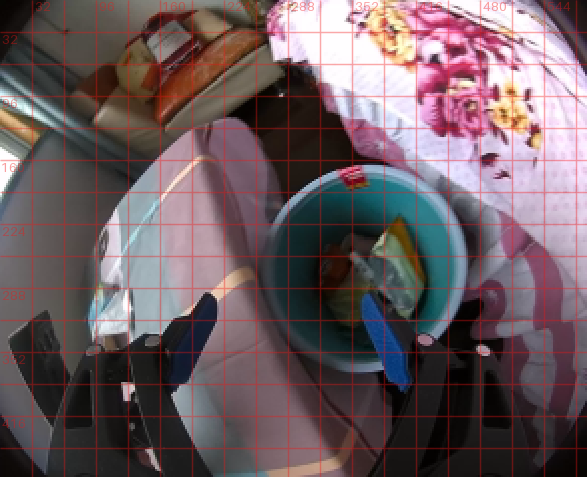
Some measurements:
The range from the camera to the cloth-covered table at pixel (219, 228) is two hundred fifty millimetres.
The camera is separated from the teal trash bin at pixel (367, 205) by three hundred seventeen millimetres.
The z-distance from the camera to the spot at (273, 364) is one hundred seventy-six millimetres.
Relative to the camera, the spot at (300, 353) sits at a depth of two hundred eighteen millimetres.
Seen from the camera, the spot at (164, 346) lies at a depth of sixty-six millimetres.
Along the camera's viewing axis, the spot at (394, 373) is sixty-six millimetres out.
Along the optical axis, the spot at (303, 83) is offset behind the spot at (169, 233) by seven hundred seventy-two millimetres.
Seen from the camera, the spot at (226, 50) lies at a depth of seven hundred forty-two millimetres.
